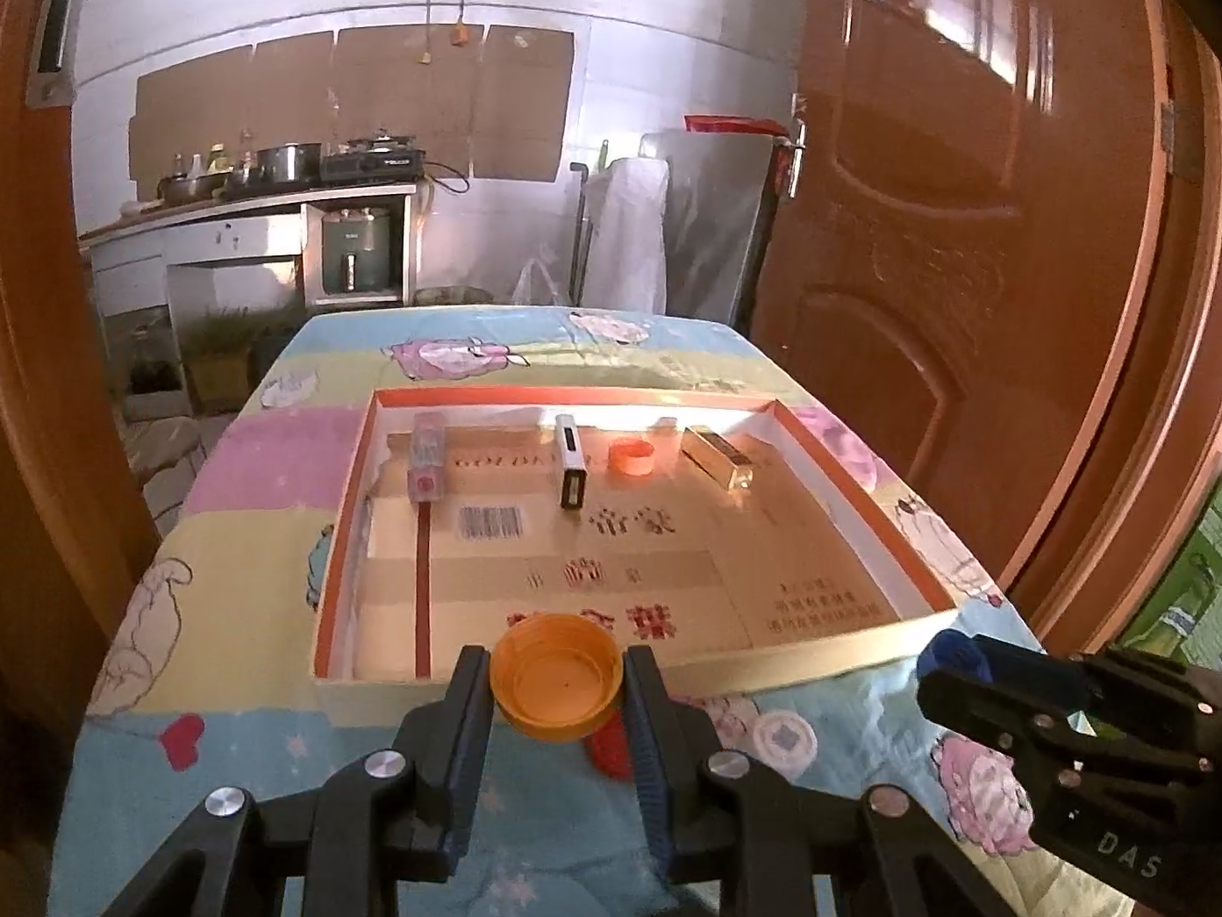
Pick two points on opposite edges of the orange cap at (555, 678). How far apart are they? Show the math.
Physical size ≈ 2.9 cm
Endpoints: (555, 613), (555, 741)
Size in pixels = 741 - 613 = 128 px
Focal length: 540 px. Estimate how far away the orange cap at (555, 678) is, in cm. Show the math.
Depth = focal length * physical size / size in pixels = 540 * 2.9 / 128 = 12.2 cm
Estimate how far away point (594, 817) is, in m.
0.17
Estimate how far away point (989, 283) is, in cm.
46.9
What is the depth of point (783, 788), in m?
0.07
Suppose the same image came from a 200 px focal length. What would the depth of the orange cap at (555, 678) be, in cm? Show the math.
Depth = focal length * physical size / size in pixels = 200 * 2.9 / 128 = 4.5 cm
